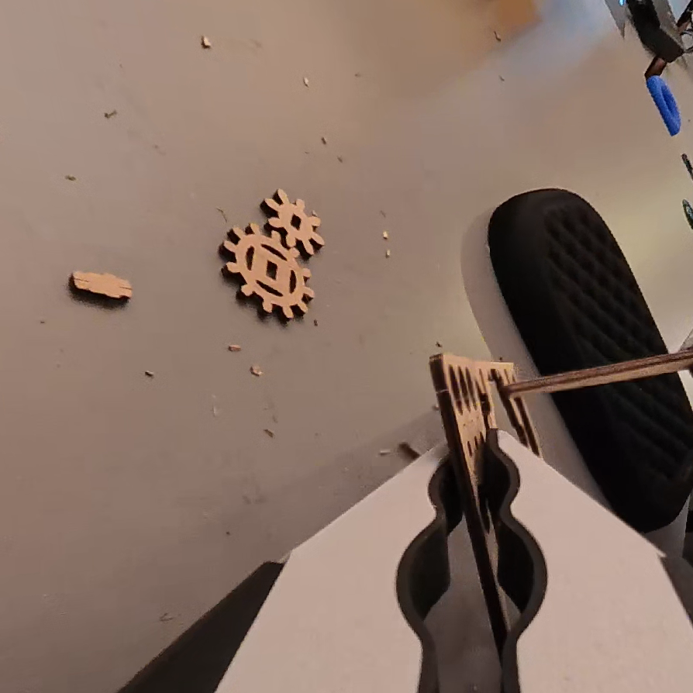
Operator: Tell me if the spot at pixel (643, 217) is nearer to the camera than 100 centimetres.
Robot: Yes.
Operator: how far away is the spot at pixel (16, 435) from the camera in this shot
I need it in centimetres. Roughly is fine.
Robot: 14 centimetres.
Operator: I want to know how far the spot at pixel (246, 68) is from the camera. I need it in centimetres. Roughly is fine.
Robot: 24 centimetres.
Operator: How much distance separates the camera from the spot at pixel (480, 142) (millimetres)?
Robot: 337 millimetres.
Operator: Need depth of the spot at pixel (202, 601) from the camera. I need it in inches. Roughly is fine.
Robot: 6 inches.
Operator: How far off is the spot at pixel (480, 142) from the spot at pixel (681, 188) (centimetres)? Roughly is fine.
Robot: 36 centimetres.
